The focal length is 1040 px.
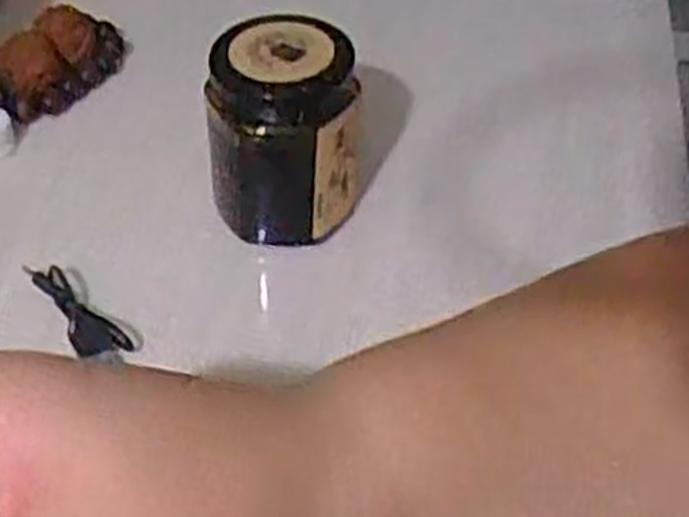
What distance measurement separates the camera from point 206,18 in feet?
1.967

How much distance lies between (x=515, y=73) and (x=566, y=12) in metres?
0.069

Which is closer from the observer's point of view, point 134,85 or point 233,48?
point 233,48

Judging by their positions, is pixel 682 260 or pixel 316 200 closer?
pixel 682 260

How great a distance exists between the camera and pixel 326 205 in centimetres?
45.7

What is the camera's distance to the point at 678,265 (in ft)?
1.129

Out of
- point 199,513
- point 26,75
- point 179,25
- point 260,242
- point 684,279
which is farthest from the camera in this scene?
point 179,25

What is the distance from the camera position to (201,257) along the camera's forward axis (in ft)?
1.554

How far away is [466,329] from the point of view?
0.320 metres

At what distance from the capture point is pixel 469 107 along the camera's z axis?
0.542 meters

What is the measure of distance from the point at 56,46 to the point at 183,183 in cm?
10.7

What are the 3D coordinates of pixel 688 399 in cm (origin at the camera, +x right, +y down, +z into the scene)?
(9.8, 4.1, 31.8)

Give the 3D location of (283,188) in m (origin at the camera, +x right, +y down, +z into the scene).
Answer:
(-0.026, -0.030, 0.446)

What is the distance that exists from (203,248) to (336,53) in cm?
10.9

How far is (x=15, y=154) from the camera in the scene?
1.675 ft

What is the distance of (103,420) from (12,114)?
0.332m

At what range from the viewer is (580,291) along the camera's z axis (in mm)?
341

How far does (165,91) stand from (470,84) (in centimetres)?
16.2

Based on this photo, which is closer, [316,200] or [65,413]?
[65,413]

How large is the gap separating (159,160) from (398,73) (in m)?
0.137

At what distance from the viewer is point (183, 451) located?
0.238 meters

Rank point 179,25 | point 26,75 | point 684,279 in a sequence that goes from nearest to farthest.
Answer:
point 684,279, point 26,75, point 179,25

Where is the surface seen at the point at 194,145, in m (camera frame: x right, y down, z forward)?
(-0.078, -0.059, 0.539)
